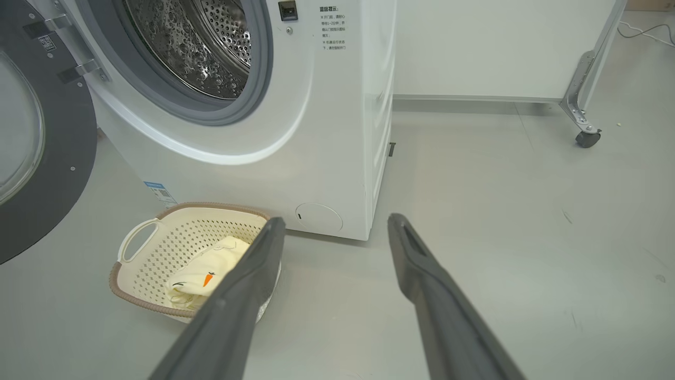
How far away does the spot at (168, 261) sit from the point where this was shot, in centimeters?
about 55.7 cm
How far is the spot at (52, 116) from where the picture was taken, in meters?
about 0.394 m
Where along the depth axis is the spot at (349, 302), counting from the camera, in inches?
about 19.8 in
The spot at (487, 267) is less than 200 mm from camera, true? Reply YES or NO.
NO
